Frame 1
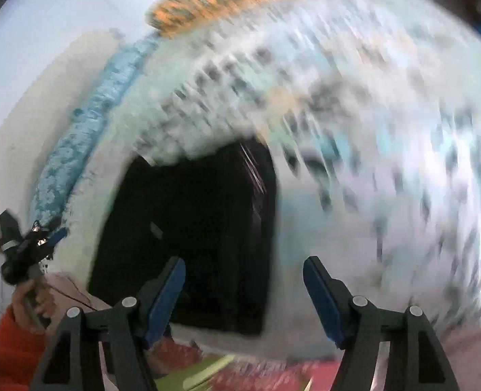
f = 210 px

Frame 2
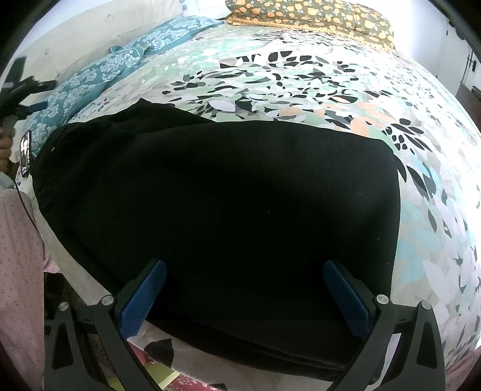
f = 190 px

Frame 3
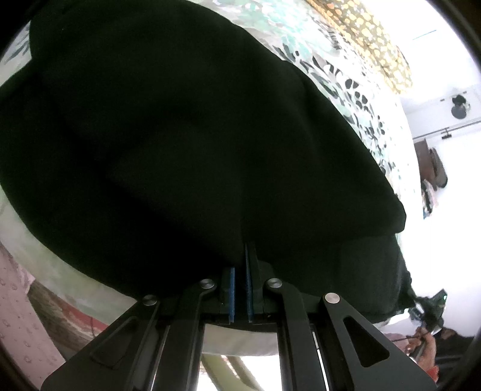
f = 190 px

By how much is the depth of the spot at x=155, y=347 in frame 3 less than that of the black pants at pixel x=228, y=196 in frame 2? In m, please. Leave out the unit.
0.079
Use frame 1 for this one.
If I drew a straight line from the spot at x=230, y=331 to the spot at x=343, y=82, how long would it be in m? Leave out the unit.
0.362
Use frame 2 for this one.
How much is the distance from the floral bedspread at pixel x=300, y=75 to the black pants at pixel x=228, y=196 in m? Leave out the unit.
0.308
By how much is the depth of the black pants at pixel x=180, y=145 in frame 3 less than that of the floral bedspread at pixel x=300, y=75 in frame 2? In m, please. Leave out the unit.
0.168
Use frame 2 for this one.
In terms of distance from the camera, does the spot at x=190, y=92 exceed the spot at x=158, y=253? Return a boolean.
True
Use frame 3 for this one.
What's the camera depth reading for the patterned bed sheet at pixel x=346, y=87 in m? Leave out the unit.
0.336
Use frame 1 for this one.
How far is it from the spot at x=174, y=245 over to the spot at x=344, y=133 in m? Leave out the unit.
0.251
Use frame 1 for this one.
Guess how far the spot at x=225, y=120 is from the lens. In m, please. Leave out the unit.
0.351
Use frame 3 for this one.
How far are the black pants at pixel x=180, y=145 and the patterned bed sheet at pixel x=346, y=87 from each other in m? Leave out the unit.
0.445
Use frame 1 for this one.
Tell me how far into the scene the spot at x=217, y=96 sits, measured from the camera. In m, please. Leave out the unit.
0.405
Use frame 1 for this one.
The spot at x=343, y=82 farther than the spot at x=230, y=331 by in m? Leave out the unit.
0.080
